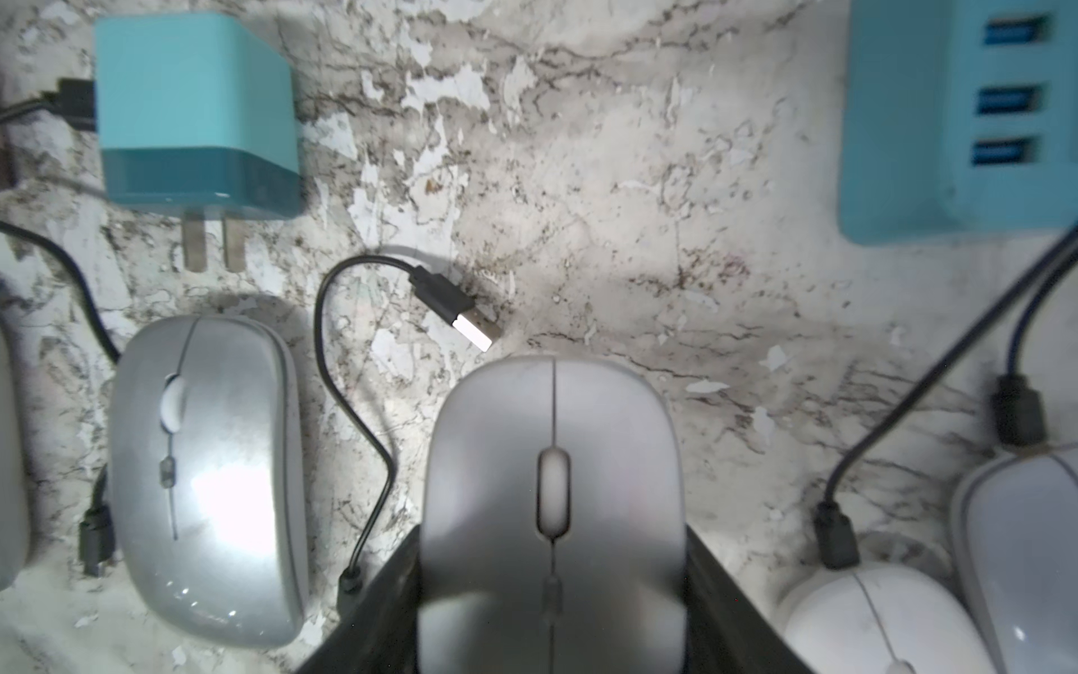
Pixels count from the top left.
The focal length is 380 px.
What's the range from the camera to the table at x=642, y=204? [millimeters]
Roughly 115 mm.
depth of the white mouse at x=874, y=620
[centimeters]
Roughly 10.8 cm.
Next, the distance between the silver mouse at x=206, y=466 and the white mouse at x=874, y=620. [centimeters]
Roughly 19.7 cm.
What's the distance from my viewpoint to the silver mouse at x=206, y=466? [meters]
Roughly 0.109 m.
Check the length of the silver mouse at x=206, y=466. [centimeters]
Roughly 10.1 cm.
